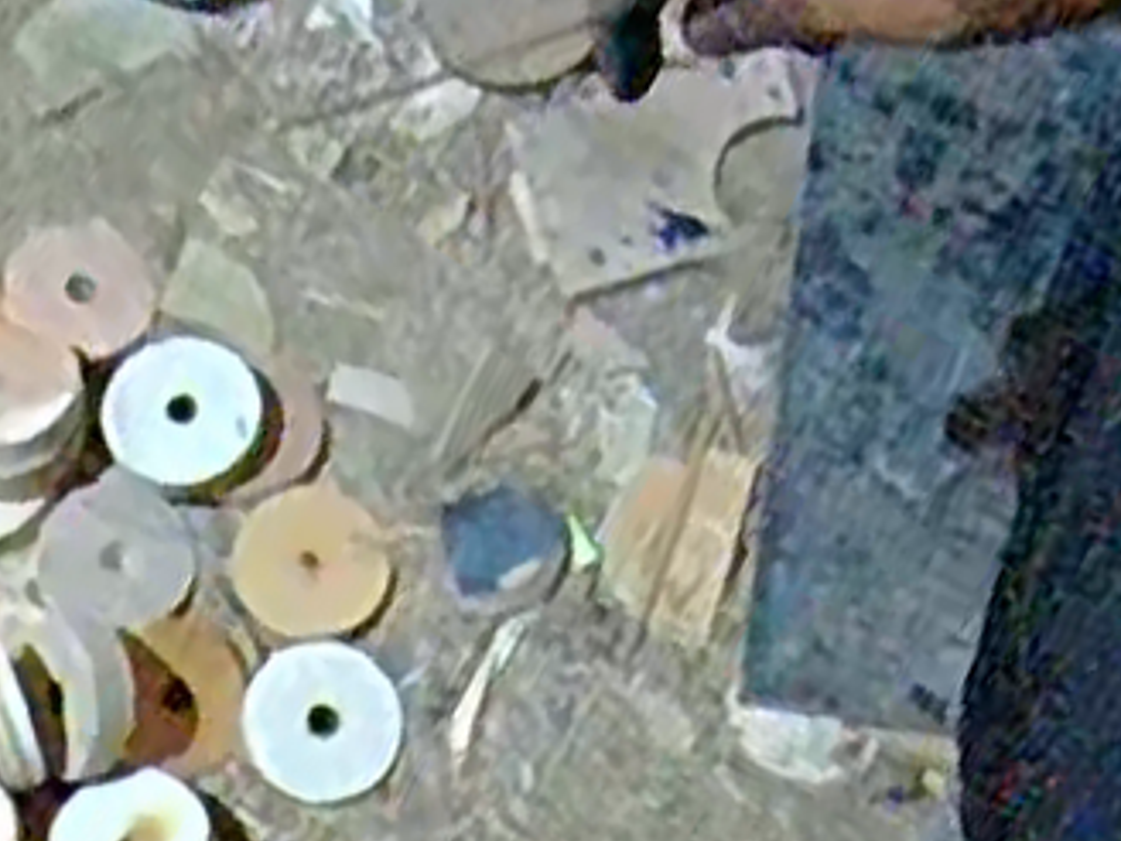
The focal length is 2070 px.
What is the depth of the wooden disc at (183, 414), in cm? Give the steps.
Edge pixels: (99, 414), (267, 414)
True size ≈ 5.5 cm
Size in pixels = 267 − 99 = 168 px
Depth = focal length × true size / size in pixels = 2070 × 5.5 / 168 = 67.8 cm
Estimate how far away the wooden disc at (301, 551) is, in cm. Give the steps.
Edge pixels: (228, 560), (393, 561)
True size ≈ 5.4 cm
Size in pixels = √((393 − 228)² + (561 − 560)²) = 165 px
Depth = focal length × true size / size in pixels = 2070 × 5.4 / 165 = 67.7 cm
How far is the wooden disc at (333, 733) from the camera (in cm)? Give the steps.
Edge pixels: (241, 723), (406, 723)
True size ≈ 5.3 cm
Size in pixels = 406 − 241 = 165 px
Depth = focal length × true size / size in pixels = 2070 × 5.3 / 165 = 66.5 cm
